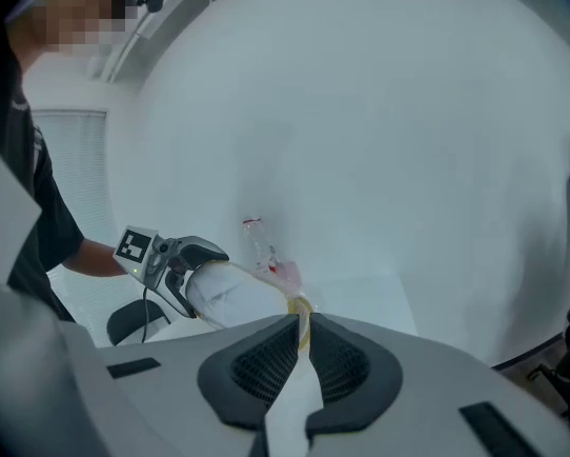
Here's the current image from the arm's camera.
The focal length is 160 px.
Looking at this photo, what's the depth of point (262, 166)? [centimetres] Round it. 55
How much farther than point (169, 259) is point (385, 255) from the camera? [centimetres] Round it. 17
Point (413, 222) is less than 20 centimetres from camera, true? No
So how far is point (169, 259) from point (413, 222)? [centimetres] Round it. 61
